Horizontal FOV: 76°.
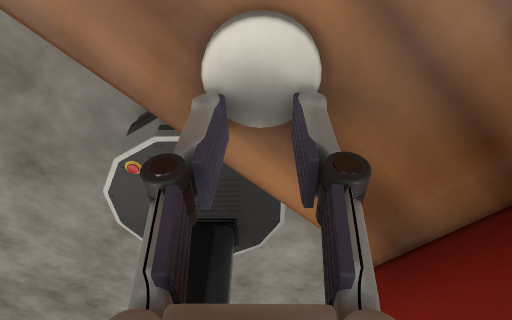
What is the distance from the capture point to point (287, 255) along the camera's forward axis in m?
1.628

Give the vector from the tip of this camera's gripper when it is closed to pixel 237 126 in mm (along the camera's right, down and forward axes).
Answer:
(-10, -7, 26)

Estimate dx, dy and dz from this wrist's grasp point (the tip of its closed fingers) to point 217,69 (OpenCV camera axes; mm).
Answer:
(-16, -27, -3)

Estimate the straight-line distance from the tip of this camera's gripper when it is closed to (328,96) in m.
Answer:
0.040

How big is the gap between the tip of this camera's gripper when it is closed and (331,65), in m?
0.044

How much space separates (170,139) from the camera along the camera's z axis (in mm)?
855

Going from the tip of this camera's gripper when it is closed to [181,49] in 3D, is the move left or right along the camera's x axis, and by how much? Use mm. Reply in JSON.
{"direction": "left", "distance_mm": 32}

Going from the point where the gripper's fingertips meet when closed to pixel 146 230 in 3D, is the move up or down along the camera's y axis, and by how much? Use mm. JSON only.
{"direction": "down", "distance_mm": 30}

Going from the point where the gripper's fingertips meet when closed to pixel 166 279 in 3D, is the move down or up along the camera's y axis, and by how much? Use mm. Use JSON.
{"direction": "down", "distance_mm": 38}

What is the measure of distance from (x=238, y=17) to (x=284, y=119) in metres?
0.047

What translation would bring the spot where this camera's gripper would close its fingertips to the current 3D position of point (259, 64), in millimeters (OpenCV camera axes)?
(1, -28, -6)

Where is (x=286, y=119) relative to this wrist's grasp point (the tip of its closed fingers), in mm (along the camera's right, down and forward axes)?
(13, -8, 13)

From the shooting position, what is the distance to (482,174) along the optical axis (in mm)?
180

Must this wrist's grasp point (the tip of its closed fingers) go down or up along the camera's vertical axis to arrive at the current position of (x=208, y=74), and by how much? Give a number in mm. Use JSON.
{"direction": "up", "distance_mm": 25}

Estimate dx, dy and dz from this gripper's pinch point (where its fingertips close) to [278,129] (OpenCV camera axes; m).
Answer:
(0.010, -0.005, 0.026)

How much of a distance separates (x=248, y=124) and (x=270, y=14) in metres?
0.048

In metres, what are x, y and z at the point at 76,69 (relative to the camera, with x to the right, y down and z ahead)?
(-0.546, -0.275, 1.004)

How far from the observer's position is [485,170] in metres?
0.178

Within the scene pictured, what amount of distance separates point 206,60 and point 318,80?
4.6cm

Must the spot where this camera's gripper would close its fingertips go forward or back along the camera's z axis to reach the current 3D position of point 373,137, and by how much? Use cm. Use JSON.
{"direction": "forward", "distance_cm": 2.9}
